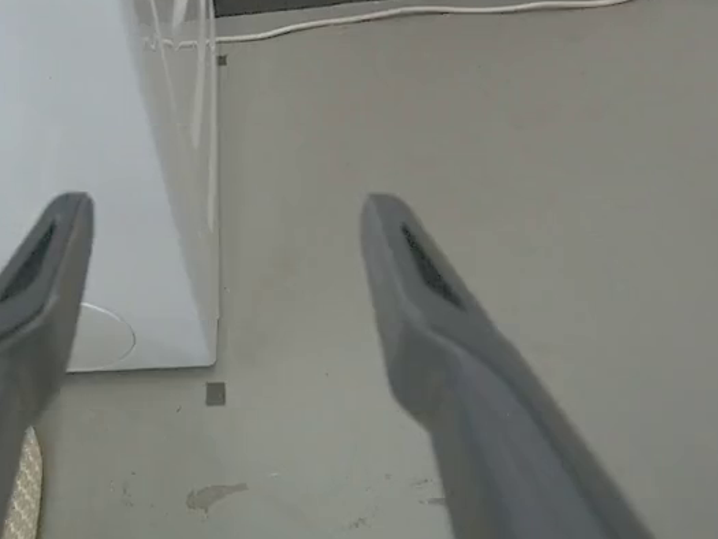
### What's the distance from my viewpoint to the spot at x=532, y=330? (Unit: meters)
Maybe 0.61 m.

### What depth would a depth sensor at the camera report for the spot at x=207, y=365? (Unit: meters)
Maybe 0.57 m.

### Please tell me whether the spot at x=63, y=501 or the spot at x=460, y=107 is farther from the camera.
The spot at x=460, y=107 is the more distant one.

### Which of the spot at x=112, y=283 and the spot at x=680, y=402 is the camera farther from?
The spot at x=680, y=402, I'd say.

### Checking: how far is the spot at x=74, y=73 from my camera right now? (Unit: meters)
0.29 m.

